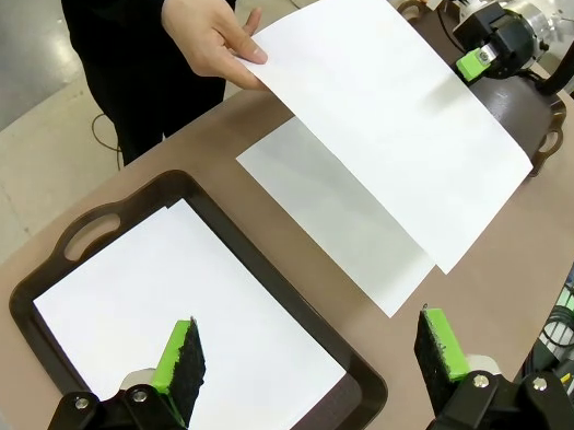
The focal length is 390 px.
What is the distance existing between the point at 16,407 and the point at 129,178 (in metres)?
0.335

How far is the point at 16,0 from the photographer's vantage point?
1737mm

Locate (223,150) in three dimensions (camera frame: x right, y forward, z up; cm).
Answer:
(-8.8, 53.7, 9.0)

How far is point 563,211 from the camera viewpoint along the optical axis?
2.009 feet

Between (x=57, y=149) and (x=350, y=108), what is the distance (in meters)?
1.484

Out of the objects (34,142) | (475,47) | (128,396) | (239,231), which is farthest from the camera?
(34,142)

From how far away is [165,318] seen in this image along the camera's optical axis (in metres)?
0.438

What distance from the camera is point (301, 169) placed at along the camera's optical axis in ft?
1.792

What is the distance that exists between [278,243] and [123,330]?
0.221 m

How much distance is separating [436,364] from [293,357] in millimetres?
359

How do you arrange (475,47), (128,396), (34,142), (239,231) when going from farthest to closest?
(34,142)
(239,231)
(475,47)
(128,396)

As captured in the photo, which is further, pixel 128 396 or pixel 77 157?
pixel 77 157

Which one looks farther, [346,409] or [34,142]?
[34,142]

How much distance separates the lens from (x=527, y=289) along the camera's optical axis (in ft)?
1.762

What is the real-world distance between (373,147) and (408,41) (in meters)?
0.154

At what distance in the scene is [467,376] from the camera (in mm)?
93

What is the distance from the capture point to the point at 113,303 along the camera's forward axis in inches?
17.06

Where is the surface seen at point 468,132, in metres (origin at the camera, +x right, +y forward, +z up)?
(0.202, 0.400, 0.092)

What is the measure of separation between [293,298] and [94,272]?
0.247m

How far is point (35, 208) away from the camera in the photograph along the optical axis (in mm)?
1339

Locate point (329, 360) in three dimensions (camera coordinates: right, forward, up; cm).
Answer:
(5.1, 45.1, -17.5)

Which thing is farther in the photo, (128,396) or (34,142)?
(34,142)

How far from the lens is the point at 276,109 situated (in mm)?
579
